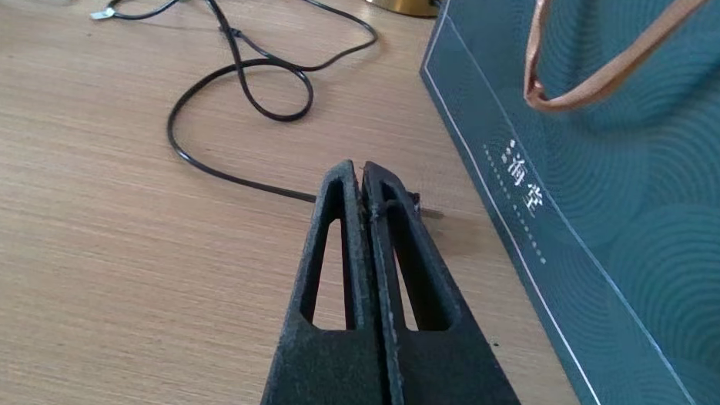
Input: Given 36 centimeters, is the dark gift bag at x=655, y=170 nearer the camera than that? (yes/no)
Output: Yes
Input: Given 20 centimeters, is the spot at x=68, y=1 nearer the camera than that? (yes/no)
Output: No
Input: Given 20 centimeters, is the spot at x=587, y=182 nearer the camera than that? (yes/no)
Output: No
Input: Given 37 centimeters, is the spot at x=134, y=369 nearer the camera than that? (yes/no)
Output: Yes
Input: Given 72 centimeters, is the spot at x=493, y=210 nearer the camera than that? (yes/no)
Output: Yes
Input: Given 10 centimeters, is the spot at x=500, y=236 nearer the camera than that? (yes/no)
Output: No
